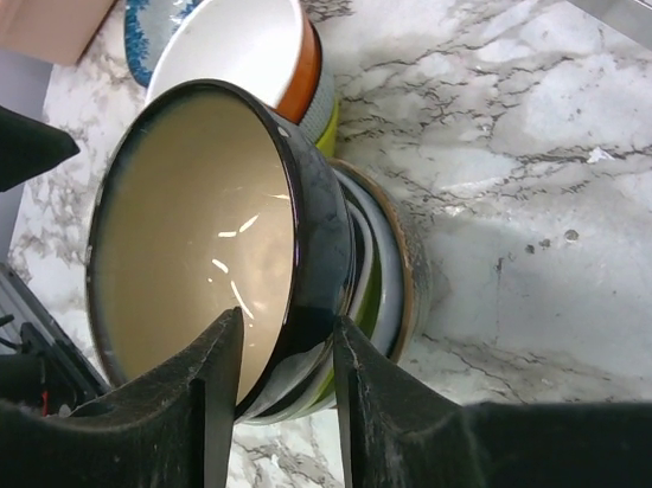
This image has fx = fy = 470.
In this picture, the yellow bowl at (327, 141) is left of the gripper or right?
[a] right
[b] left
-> [a] right
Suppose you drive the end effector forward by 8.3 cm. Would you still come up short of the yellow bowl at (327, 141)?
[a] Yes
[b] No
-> [a] Yes
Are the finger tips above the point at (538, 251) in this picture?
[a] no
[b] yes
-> [a] no
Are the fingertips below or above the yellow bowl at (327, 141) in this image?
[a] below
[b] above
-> [a] below
